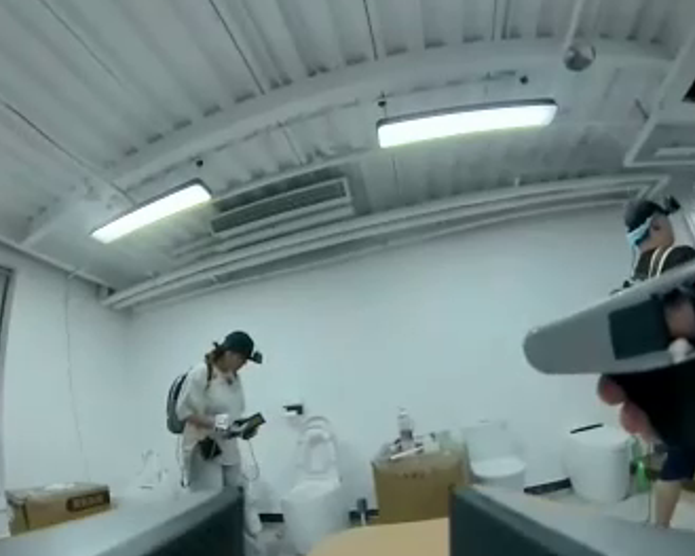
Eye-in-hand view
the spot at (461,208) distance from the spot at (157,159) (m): 2.32
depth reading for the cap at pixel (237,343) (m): 1.79
